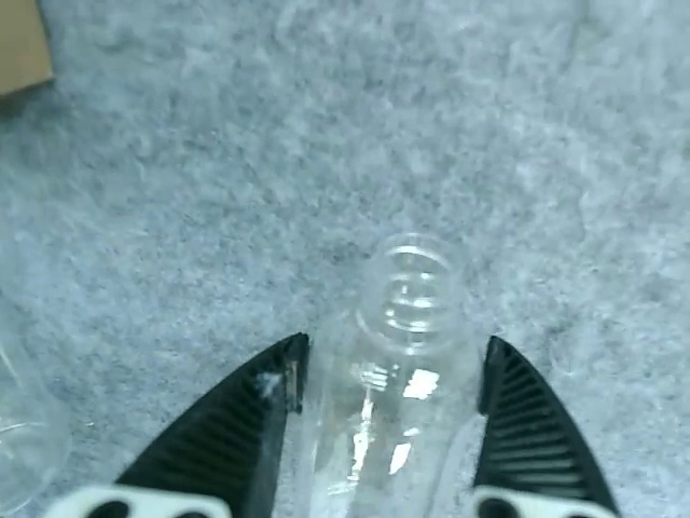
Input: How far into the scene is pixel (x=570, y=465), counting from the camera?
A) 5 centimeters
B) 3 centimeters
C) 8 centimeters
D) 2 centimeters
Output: C
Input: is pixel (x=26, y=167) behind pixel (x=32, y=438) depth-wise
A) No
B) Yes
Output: A
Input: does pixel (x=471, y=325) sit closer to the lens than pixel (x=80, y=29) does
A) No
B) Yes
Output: A
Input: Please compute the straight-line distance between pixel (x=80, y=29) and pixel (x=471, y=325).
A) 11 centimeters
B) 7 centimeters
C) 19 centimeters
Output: A
